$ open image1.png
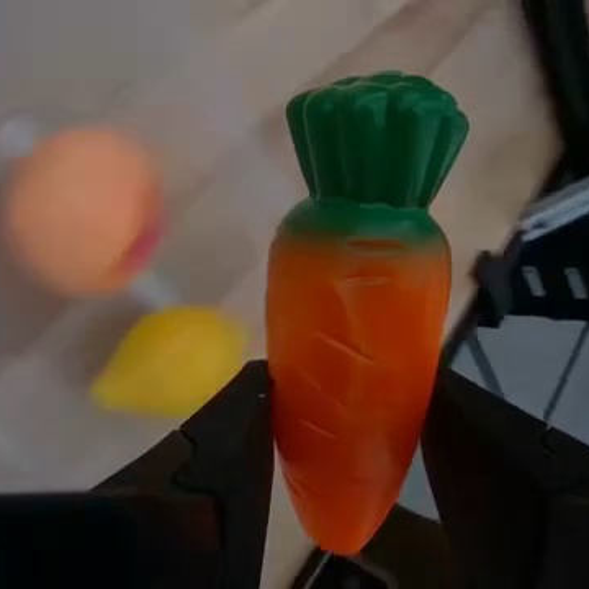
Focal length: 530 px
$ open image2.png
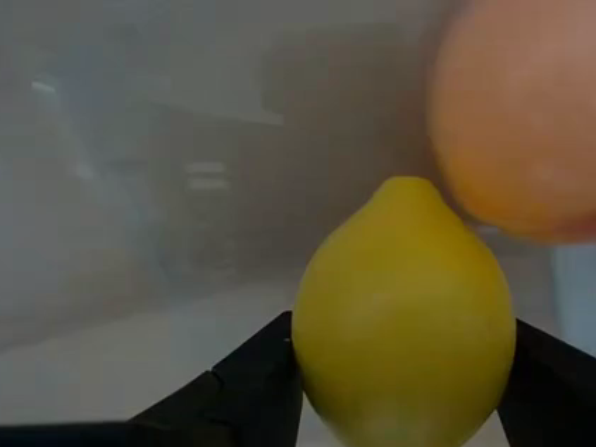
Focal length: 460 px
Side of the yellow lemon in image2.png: right.
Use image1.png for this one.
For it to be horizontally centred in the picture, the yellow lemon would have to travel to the right.
